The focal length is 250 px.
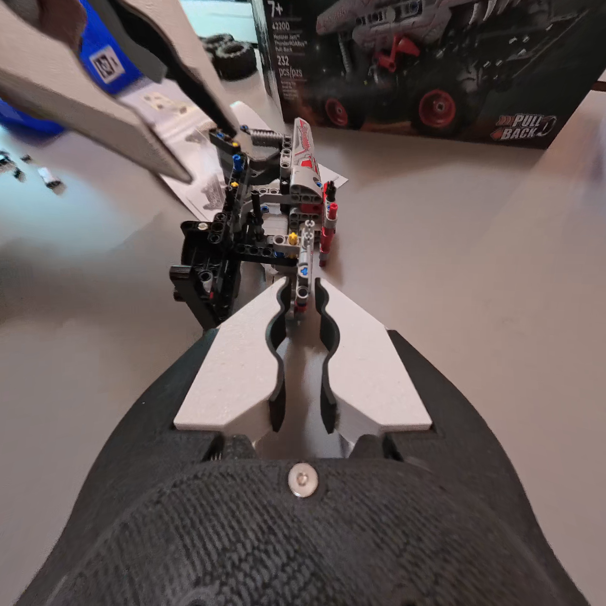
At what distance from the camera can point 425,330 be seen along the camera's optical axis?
166mm

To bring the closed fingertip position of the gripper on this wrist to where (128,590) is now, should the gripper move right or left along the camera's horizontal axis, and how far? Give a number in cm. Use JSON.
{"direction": "left", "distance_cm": 2.6}

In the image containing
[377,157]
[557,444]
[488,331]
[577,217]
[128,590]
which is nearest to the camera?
[128,590]

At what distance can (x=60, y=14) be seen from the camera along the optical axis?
4.89 inches

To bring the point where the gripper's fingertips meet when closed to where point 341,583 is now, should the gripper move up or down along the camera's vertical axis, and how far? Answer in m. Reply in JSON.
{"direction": "down", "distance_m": 0.057}

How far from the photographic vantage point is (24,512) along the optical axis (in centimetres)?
14.5

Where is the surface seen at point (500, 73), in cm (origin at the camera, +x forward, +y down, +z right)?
(19.7, -17.8, 15.3)

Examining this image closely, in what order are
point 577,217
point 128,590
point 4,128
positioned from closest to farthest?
point 128,590
point 577,217
point 4,128

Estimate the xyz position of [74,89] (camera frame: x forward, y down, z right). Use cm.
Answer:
(8.7, -7.3, -7.8)

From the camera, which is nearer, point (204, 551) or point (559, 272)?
point (204, 551)

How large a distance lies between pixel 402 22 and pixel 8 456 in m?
0.409

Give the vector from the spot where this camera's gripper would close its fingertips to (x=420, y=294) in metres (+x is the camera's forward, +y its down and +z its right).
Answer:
(0.026, 0.008, 0.082)

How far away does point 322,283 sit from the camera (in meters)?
0.124

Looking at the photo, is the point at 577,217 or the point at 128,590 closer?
the point at 128,590

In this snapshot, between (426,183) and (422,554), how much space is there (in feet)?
0.832

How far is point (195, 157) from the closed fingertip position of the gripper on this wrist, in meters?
0.217

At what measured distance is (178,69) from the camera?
0.102 meters

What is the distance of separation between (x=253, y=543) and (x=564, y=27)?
31.2 centimetres

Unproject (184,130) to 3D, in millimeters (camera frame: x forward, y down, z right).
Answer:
(299, -203, -140)

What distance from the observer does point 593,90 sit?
0.256 m

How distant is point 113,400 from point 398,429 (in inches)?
7.35

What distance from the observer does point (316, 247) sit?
20.5 centimetres

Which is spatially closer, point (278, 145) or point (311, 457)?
point (311, 457)

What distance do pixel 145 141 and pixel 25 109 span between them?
0.166 feet

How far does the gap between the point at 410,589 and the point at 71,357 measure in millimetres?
241

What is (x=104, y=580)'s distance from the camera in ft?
0.126

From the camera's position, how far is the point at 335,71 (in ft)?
0.780
